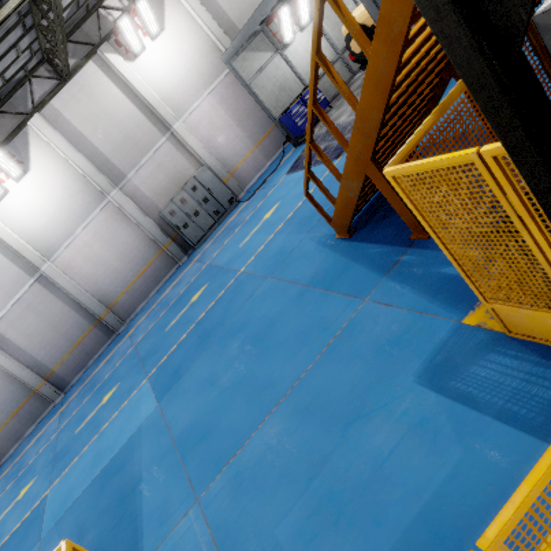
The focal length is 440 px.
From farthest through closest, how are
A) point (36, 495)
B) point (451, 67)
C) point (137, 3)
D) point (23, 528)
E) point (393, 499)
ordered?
point (137, 3) > point (36, 495) > point (23, 528) > point (451, 67) > point (393, 499)

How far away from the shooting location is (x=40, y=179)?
16973 mm

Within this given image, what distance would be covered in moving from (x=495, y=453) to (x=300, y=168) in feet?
43.6

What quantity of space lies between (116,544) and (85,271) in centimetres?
1317

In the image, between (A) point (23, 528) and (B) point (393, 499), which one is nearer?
(B) point (393, 499)

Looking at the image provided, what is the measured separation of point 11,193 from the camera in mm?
16593

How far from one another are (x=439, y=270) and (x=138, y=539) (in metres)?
6.15

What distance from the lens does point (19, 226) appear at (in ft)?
55.0

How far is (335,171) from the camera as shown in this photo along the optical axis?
760 cm

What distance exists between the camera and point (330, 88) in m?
19.5

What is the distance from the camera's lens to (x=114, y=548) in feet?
22.1

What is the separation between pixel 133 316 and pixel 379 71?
16033 millimetres

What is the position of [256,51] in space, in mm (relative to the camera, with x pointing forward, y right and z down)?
(18098, -842, -8701)

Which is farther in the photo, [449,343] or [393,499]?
[449,343]

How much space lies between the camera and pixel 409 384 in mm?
5103

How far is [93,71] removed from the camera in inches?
690

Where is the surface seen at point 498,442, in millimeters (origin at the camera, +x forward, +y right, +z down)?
(3917, 1949, 1487)

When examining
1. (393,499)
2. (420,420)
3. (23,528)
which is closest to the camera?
(393,499)

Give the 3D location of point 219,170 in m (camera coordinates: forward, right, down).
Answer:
(19.61, -2.54, -4.54)

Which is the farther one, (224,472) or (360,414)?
(224,472)

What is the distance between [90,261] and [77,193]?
280 cm

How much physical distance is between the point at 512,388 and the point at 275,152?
18039 millimetres

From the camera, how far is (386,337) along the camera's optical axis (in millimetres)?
6022
